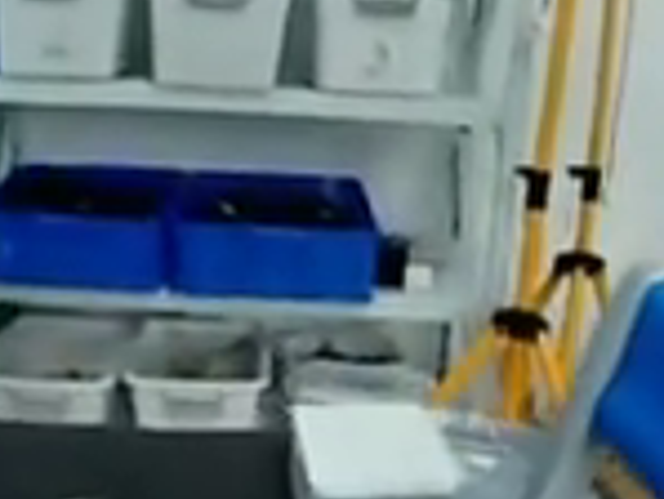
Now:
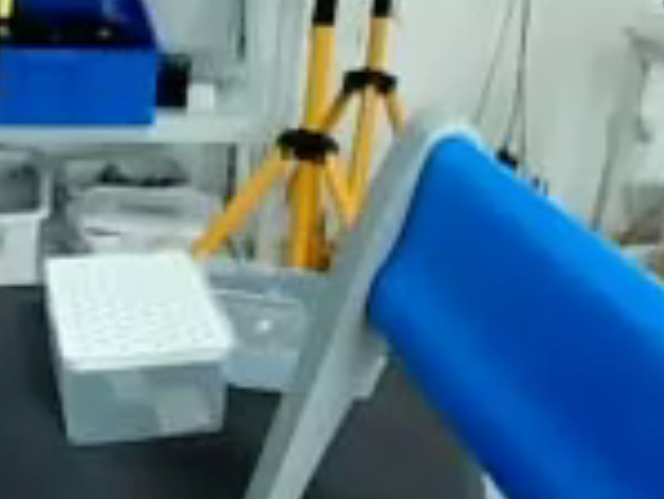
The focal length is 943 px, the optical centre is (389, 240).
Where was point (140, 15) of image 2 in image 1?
[359, 198]
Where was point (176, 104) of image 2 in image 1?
[393, 283]
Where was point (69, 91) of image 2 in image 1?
[290, 267]
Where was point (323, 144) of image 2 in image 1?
[534, 323]
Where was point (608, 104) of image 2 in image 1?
out of view
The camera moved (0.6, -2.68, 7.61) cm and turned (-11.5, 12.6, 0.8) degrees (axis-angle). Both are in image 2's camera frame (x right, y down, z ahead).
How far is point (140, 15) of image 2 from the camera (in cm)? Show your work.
In image 1: (359, 198)
Lens distortion: too large to triangulate
Depth ≈ 203.8 cm
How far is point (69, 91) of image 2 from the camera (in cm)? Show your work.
In image 1: (290, 267)
Lens distortion: too large to triangulate
Depth ≈ 168.5 cm
